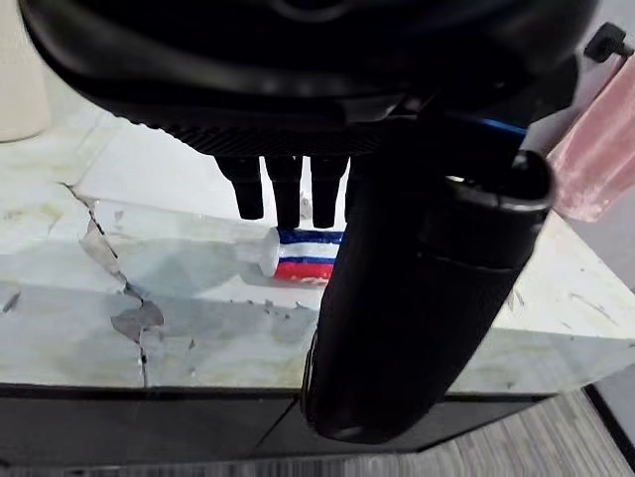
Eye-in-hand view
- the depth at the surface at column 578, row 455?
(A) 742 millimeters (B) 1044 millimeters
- B
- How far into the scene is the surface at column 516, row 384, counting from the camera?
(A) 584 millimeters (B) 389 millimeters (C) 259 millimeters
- B
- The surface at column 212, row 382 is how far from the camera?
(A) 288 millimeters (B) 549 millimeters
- A
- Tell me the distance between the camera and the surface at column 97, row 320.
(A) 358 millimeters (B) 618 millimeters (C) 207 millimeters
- C
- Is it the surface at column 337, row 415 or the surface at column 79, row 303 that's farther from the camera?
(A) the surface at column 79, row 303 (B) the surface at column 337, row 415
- A
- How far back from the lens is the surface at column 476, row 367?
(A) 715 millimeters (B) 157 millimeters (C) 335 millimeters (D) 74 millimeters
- C
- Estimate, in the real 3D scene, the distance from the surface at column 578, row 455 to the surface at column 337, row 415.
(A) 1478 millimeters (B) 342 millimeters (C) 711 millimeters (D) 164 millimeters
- A
